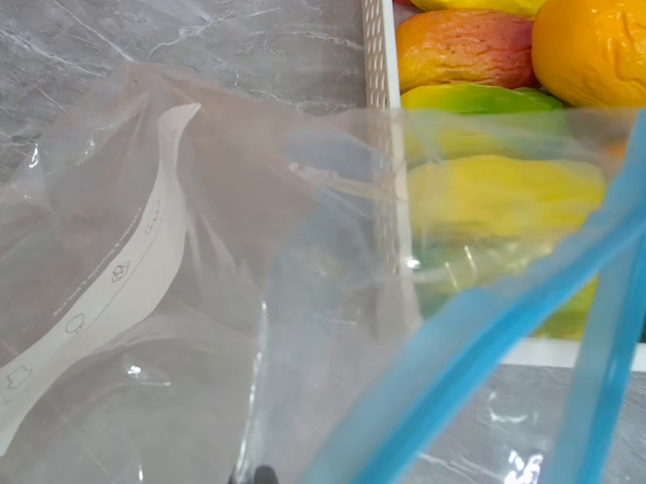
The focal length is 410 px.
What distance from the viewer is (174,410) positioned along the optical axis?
23.3cm

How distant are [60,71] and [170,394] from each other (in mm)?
262

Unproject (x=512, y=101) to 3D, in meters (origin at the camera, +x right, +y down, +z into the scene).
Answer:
(0.112, -0.079, 0.276)

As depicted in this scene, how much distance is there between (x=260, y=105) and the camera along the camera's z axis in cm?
31.8

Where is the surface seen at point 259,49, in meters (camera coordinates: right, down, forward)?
(-0.055, -0.149, 0.340)

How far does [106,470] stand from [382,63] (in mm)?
280

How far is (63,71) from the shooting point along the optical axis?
1.022 ft

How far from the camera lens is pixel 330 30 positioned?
35.5cm

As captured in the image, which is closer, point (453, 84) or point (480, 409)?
point (480, 409)

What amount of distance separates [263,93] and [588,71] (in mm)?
204

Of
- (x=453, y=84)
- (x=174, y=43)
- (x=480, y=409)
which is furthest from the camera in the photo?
(x=174, y=43)

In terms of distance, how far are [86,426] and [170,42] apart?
28.3 cm

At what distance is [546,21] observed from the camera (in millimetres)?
271

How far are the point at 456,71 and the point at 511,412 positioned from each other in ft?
0.66

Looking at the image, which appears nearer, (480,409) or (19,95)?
(480,409)

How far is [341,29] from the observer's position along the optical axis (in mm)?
357

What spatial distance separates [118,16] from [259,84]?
0.14 meters

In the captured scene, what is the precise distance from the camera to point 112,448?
21.9 centimetres

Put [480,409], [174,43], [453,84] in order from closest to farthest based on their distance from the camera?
[480,409] → [453,84] → [174,43]

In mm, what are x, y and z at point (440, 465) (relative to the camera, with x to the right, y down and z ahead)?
(64, 119, 243)

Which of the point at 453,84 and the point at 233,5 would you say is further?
the point at 233,5

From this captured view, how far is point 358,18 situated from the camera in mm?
363

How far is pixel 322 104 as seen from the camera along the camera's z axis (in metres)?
0.33
